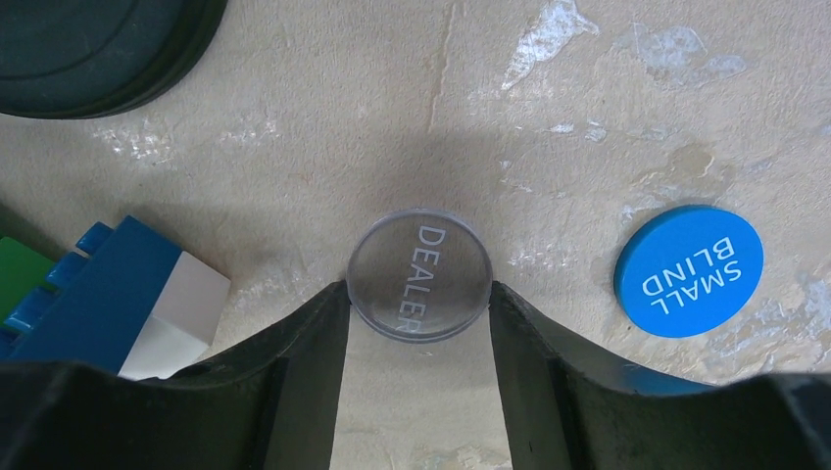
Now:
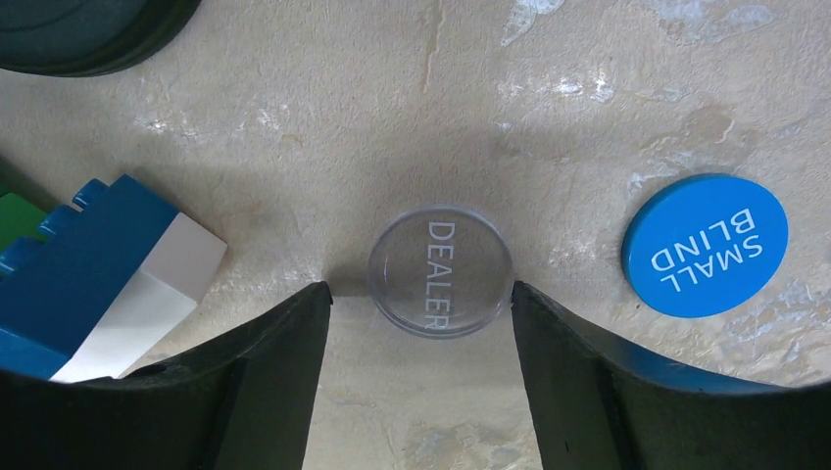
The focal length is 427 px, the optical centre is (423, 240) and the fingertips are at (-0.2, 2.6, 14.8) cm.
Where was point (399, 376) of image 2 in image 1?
[402, 403]
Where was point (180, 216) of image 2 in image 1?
[184, 255]
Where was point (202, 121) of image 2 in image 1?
[207, 161]
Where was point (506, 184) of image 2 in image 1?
[506, 218]
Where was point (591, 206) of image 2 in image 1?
[586, 236]
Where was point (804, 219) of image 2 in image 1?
[776, 244]
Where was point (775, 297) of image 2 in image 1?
[752, 315]
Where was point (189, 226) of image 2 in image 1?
[194, 264]
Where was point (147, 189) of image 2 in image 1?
[149, 228]
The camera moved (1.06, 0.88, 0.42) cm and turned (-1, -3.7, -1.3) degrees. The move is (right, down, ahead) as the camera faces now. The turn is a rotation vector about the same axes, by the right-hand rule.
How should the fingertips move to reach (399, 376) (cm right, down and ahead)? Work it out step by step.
In image 1: (402, 403)
Lens distortion: small
Without the rotation = (402, 403) rotated by (1, 3.7, 1.3) degrees = (426, 394)
Disparity in x = 426 - 399 = 27 px
Pixels from centre = 426 - 423 = 3 px
Depth = (focal length * move right - pixels from centre * move ahead) / disparity = (427 * 1.06 - 3 * 0.42) / 27 = (452.62 - 1.26) / 27 = 451.36 / 27 = 16.7 cm
Right of the camera = (x - centre x) * depth / focal length = (399 - 423) * 16.7 / 427 = -0.9 cm
Down from the camera = (y - centre y) * depth / focal length = (376 - 240) * 16.7 / 427 = 5.3 cm
From the fingertips = (right, down, depth) - fingertips = (-0.9, 5.3, 16.7) - (-0.2, 2.6, 14.8) = (-0.7, 2.7, 1.9) cm
Would the fingertips close on that exact spot? no
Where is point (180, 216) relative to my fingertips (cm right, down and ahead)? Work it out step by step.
In image 1: (184, 255)
Lens distortion: small
Without the rotation = (184, 255) rotated by (1, 3.7, 1.3) degrees = (219, 242)
Disparity in x = 219 - 180 = 39 px
Pixels from centre = 219 - 423 = -204 px
Depth = (focal length * move right - pixels from centre * move ahead) / disparity = (427 * 1.06 - (-204) * 0.42) / 39 = (452.62 - (-85.68)) / 39 = 538.3 / 39 = 13.8 cm
Right of the camera = (x - centre x) * depth / focal length = (180 - 423) * 13.8 / 427 = -7.9 cm
Down from the camera = (y - centre y) * depth / focal length = (216 - 240) * 13.8 / 427 = -0.8 cm
From the fingertips = (right, down, depth) - fingertips = (-7.9, -0.8, 13.8) - (-0.2, 2.6, 14.8) = (-7.7, -3.4, -1.0) cm
Would the fingertips close on that exact spot? no
